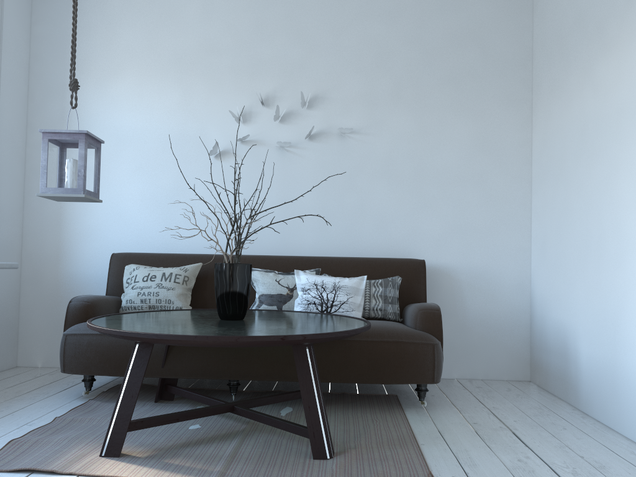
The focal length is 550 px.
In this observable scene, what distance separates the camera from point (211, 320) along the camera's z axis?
2.57 metres

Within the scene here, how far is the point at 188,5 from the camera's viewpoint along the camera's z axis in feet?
13.2

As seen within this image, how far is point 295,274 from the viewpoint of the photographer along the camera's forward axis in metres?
3.44

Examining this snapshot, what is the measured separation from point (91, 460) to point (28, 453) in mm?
276

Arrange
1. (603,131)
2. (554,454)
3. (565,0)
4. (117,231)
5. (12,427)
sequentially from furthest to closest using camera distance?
1. (117,231)
2. (565,0)
3. (603,131)
4. (12,427)
5. (554,454)

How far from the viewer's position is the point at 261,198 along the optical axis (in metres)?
3.95

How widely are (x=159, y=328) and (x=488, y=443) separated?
4.94 feet

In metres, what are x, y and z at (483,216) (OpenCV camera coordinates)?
(1.17, -0.23, 3.89)

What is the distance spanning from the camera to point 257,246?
3941 mm

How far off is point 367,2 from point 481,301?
7.52ft

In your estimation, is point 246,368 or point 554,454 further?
point 246,368

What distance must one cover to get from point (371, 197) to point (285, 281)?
0.95 meters

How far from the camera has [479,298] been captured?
12.7 feet

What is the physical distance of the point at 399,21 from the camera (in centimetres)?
396

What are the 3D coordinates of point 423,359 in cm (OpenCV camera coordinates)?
(56, 59, 293)

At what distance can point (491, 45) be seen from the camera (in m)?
3.94

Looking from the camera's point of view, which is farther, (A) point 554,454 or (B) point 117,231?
(B) point 117,231

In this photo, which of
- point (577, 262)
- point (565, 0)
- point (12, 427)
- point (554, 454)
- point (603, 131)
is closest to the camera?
point (554, 454)

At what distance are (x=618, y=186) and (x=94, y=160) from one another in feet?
8.49

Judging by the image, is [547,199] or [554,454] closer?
[554,454]

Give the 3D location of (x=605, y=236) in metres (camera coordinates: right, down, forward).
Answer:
(1.46, -0.06, 2.81)

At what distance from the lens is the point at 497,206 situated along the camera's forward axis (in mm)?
3892

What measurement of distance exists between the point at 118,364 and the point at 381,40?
280 centimetres
